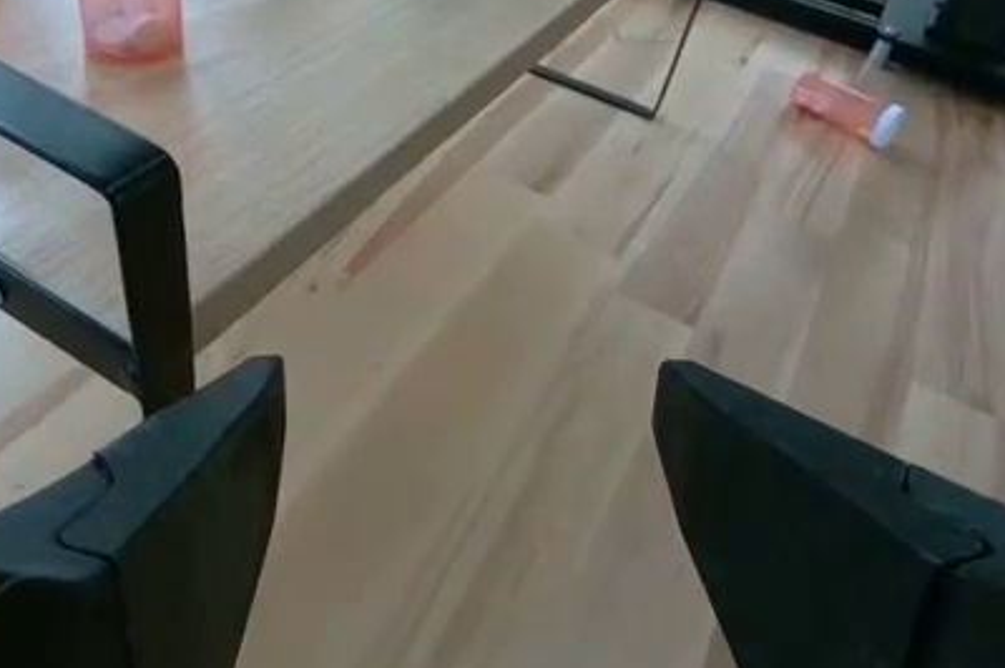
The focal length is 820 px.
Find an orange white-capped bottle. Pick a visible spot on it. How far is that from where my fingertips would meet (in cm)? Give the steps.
Where the fingertips would meet: at (487, 400), depth ~ 11.0 cm
Orange white-capped bottle: at (840, 104), depth ~ 50.6 cm
Forward = object depth - fingertip depth = 50.6 - 11.0 = 39.6 cm
Right of the fingertips ~ 25.8 cm
Down from the fingertips ~ -11.5 cm
Distance = sqrt(forward**2 + right**2 + down**2) = sqrt(39.6**2 + 25.8**2 + (-11.5)**2) = 48.6 cm
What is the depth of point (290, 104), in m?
0.181
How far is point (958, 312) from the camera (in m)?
0.387
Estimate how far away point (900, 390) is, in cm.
34.2
